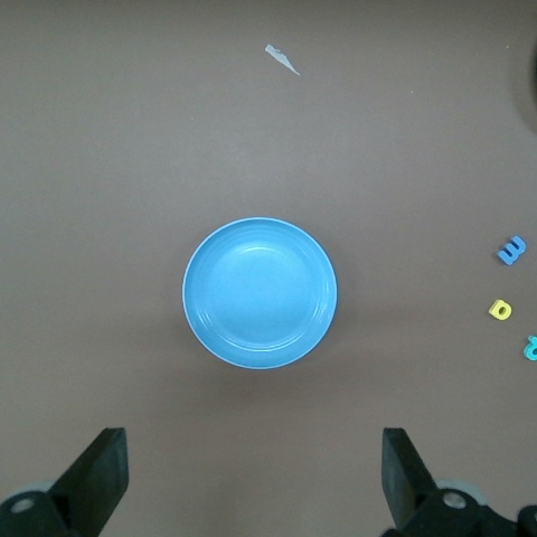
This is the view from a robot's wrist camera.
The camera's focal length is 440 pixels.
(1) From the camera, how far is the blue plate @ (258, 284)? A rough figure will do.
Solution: 58 cm
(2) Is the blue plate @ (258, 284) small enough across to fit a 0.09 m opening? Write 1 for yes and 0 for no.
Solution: 0
